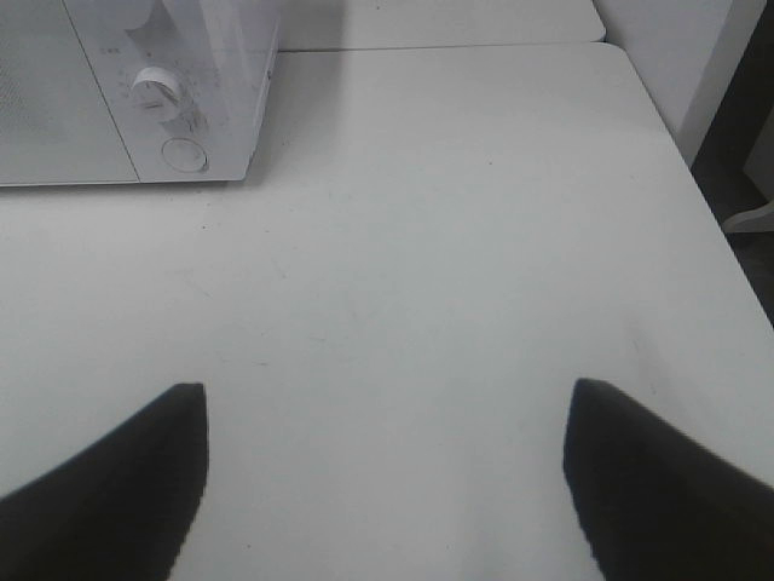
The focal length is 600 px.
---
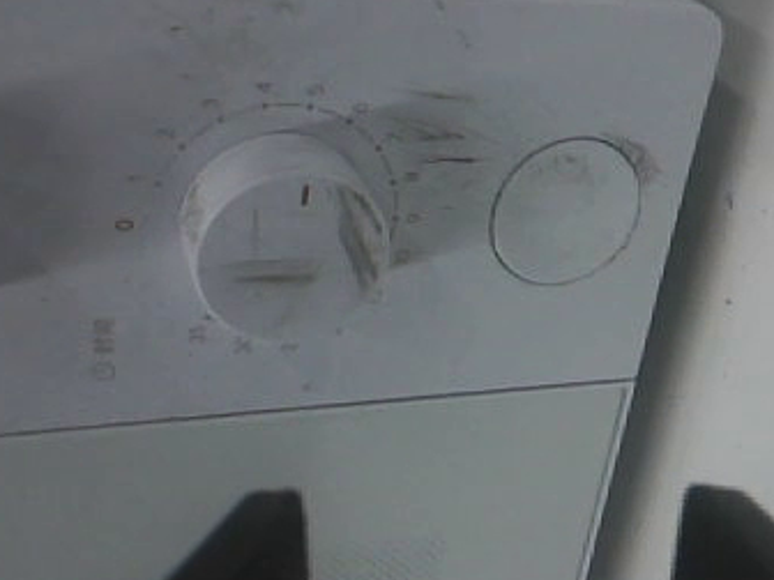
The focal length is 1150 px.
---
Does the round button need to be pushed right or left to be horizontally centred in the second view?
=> Left
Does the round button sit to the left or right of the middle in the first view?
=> Left
